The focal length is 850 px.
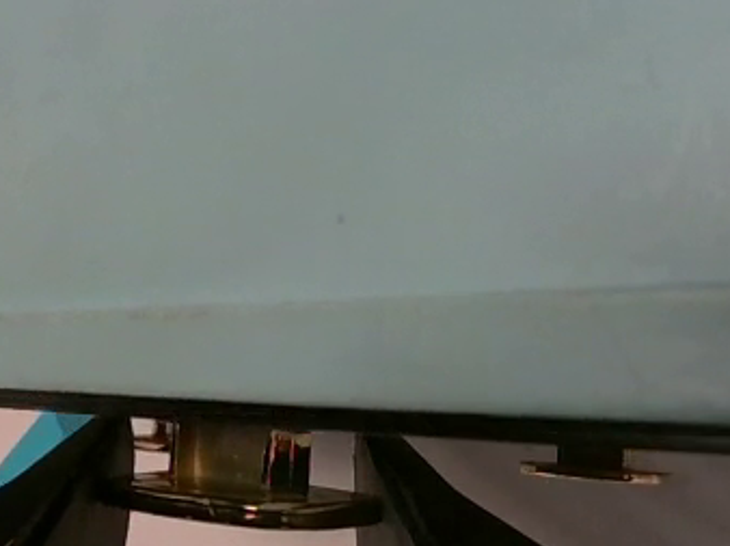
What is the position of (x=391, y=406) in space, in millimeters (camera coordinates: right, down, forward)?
(2, 11, 70)

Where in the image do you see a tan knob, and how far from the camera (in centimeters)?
(240, 499), 10.9 centimeters

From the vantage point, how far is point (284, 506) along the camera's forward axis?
0.108m

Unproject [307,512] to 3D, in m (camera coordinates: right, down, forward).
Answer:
(-0.008, 0.032, 0.109)

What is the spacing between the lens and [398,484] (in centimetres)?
10.8

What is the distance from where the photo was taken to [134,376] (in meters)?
0.082

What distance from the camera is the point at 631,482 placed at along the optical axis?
0.884 ft

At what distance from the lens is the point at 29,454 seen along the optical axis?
39.1 cm

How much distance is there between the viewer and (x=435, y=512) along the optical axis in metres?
0.098

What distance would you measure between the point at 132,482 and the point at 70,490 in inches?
0.64

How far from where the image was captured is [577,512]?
283mm

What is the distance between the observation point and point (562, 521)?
0.935ft
